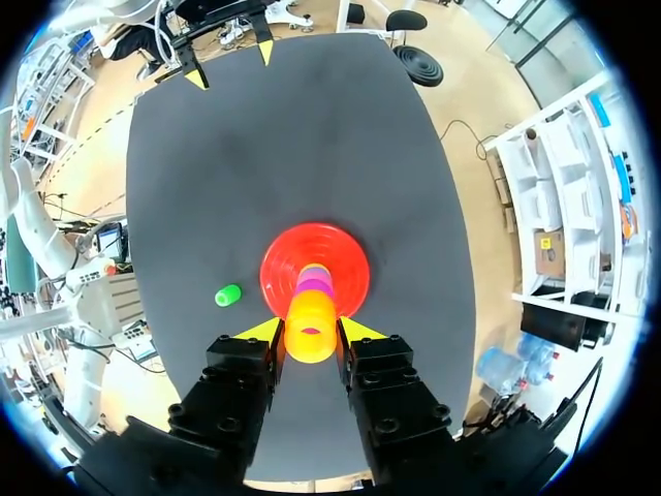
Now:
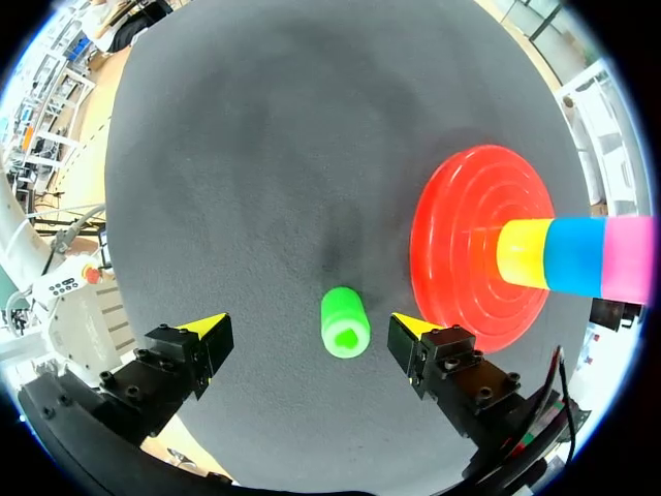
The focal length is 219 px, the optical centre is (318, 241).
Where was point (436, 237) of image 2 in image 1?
[265, 267]
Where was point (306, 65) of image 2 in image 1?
[230, 176]
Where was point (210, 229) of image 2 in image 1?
[188, 255]
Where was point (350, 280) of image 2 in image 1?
[238, 281]
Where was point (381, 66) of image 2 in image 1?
[266, 176]
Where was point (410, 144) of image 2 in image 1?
[269, 224]
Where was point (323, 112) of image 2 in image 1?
[234, 207]
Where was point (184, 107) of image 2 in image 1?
[175, 189]
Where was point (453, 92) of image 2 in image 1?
[305, 187]
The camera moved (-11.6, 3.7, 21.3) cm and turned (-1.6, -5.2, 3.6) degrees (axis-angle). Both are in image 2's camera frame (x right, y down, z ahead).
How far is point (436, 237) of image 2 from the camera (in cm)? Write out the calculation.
In image 1: (265, 267)
Lens distortion: too large to triangulate
Depth ≈ 11.6 cm
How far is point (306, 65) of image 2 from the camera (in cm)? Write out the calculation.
In image 1: (230, 176)
Lens distortion: too large to triangulate
Depth ≈ 14.3 cm
